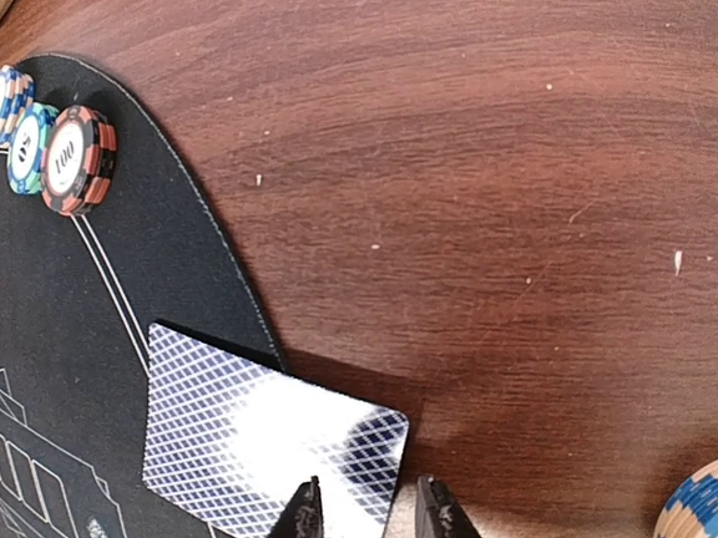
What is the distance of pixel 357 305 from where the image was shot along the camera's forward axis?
4.02 inches

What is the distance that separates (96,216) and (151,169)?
0.108 feet

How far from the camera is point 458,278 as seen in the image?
3.69 inches

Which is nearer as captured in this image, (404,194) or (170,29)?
(404,194)

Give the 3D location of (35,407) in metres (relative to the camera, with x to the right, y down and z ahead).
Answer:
(-0.160, 0.068, 0.158)

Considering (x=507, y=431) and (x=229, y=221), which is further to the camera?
(x=229, y=221)

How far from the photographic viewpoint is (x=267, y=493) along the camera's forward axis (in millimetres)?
109

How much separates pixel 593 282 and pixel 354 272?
5.6 centimetres

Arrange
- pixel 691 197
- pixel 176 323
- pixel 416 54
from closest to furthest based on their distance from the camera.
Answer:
pixel 691 197 → pixel 416 54 → pixel 176 323

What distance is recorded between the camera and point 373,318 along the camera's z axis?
3.96 inches

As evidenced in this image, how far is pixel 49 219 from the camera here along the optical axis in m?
0.14

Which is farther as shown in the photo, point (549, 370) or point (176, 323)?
point (176, 323)

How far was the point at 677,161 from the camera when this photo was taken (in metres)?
0.07

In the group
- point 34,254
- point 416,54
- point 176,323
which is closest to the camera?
point 416,54

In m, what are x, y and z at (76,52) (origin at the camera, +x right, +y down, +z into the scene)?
(-0.127, -0.097, 0.144)

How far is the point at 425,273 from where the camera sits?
96 mm

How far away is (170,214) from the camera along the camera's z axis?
11.9 cm

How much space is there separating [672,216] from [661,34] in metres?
0.05

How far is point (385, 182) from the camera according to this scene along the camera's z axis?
0.10m

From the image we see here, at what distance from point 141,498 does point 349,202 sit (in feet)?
0.45

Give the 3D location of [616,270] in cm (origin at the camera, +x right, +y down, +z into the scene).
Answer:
(5.7, 0.0, 8.1)

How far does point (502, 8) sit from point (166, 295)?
0.406 ft

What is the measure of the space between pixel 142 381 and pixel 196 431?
0.03m
